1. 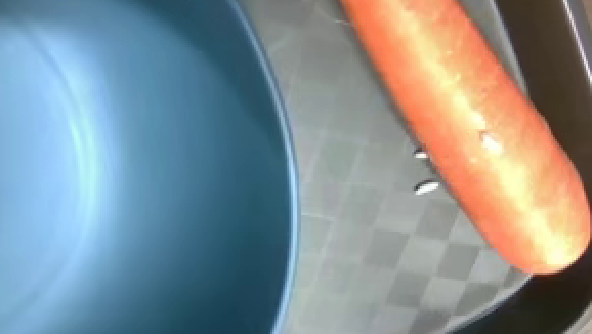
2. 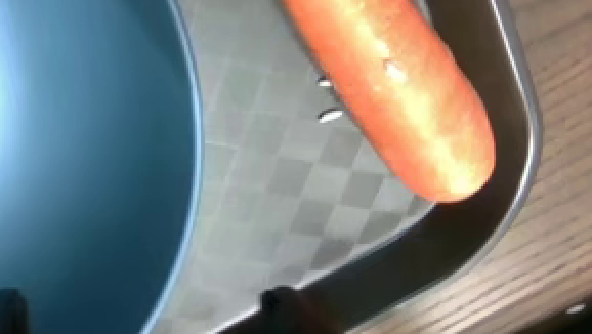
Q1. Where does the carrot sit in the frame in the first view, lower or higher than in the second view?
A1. Lower.

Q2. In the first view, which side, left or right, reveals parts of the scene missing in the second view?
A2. Left.

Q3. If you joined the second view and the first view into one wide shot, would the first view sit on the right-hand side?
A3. No.

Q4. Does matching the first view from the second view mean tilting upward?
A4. Yes.

